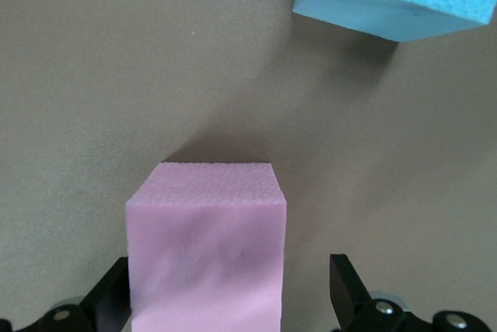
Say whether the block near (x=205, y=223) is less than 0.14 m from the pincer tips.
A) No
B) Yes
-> B
